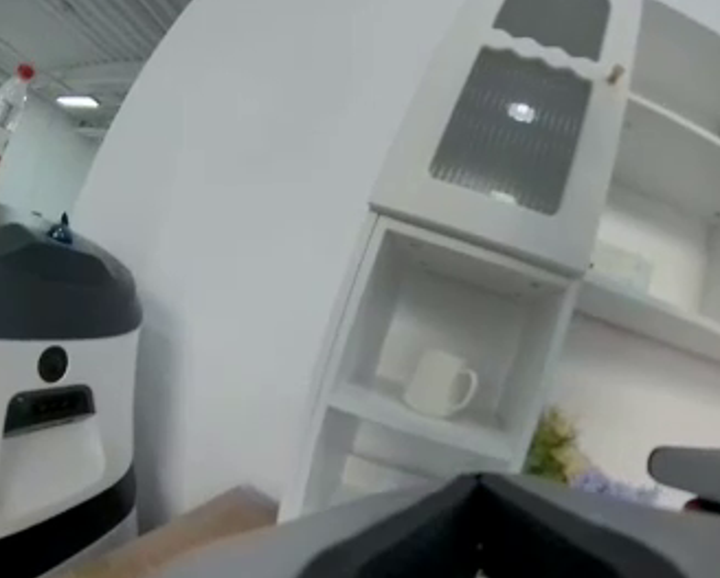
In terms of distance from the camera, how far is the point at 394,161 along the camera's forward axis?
441mm

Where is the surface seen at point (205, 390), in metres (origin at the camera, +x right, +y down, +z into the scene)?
(-0.379, 0.233, 0.787)

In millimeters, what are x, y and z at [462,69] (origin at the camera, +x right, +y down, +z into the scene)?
(133, -335, 436)

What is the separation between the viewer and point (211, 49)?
36.98 inches

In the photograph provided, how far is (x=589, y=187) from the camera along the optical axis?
0.363m

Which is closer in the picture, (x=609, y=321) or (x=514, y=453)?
(x=514, y=453)

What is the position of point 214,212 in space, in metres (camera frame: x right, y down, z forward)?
(-0.365, -0.189, 0.835)

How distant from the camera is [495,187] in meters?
0.402

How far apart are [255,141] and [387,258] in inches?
21.69

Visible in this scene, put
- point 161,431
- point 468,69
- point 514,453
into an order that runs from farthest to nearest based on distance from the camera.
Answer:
point 161,431, point 468,69, point 514,453

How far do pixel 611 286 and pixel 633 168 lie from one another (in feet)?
1.194

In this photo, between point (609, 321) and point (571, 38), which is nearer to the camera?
point (571, 38)

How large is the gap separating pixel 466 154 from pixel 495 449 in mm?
400

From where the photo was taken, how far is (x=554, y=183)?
37.9 cm

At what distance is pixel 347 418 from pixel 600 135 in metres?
0.613

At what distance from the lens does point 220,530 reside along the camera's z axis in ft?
1.731

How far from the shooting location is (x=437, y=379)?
44.9 centimetres

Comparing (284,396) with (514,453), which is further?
(284,396)

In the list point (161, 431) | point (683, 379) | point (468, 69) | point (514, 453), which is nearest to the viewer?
point (514, 453)

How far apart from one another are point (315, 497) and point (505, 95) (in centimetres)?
69.1

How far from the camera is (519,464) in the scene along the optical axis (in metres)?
0.361

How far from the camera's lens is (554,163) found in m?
0.383

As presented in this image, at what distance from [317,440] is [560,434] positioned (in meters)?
0.442
